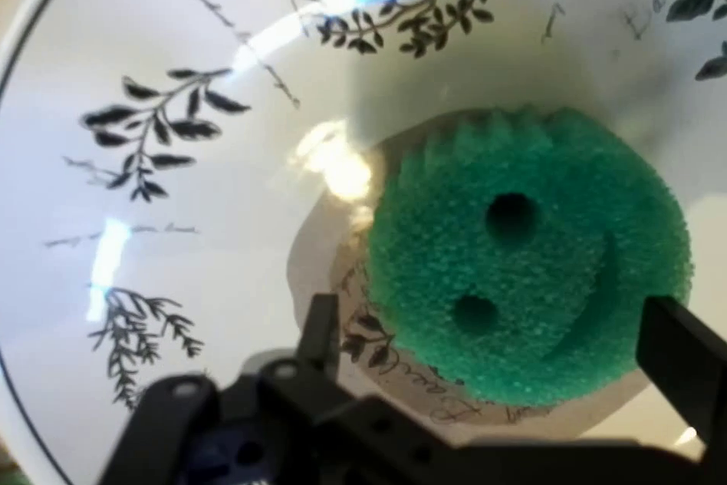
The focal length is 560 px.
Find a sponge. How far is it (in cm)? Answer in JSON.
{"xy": [547, 202], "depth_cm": 15.9}
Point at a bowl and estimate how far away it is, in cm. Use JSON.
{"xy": [162, 148], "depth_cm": 19.5}
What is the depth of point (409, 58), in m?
0.182
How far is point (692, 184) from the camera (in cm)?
18.8
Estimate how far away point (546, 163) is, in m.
0.156
